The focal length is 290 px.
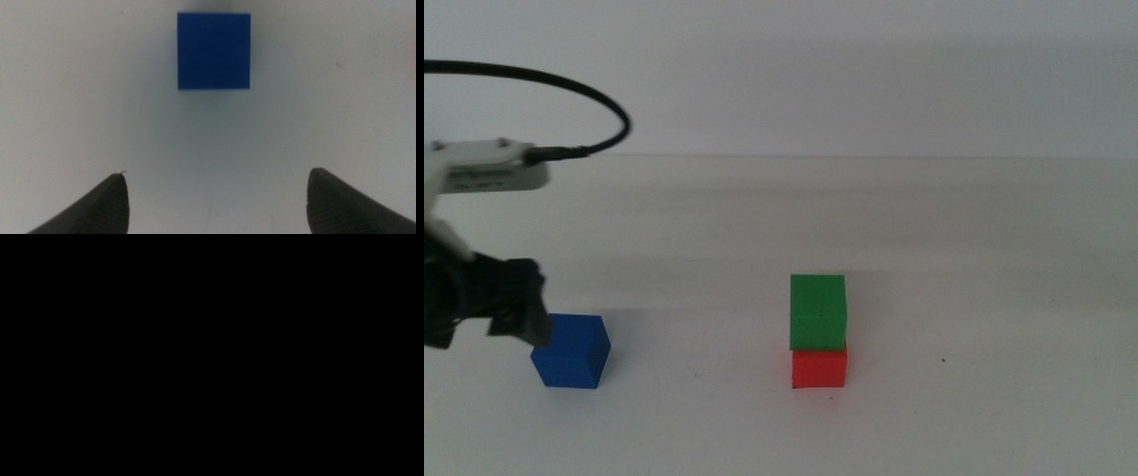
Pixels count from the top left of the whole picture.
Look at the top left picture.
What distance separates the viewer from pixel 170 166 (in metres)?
0.258

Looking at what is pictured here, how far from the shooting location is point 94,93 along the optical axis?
244 millimetres

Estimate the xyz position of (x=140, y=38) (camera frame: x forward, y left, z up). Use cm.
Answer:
(24.2, 5.8, 6.5)

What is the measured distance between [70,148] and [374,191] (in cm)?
27.4

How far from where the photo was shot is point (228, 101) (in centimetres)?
25.4

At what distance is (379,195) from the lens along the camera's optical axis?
275 millimetres

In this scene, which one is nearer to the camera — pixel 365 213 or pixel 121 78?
pixel 365 213

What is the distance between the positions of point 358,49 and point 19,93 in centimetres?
28.6

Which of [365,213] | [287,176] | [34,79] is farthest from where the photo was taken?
[287,176]

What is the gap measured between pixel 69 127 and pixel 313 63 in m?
0.213

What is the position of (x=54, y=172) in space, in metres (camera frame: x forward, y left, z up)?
(0.251, 0.133, -0.045)

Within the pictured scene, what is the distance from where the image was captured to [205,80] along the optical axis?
20.3cm

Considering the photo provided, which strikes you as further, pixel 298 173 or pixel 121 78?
pixel 298 173

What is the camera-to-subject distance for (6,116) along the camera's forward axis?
0.241 metres

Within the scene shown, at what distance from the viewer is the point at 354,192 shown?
0.093 m

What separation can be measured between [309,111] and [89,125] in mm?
189

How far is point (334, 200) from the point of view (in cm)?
9.5
